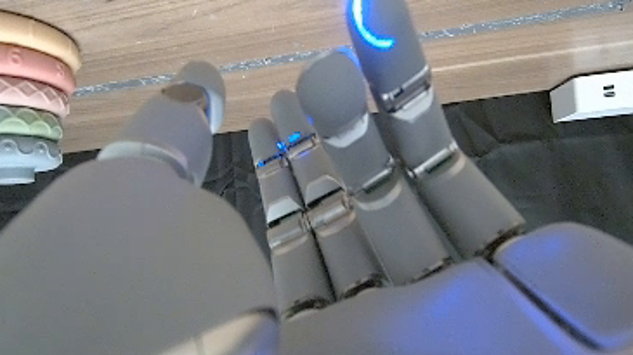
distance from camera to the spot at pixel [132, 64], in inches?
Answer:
~13.4 inches
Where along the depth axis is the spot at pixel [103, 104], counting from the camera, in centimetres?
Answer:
~44.1 centimetres
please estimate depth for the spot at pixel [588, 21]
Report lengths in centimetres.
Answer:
~34.4 centimetres
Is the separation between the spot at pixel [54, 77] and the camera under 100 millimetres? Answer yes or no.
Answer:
no
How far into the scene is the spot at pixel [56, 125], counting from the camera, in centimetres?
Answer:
~27.7 centimetres
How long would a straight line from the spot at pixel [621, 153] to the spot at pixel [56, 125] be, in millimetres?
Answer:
~680 millimetres
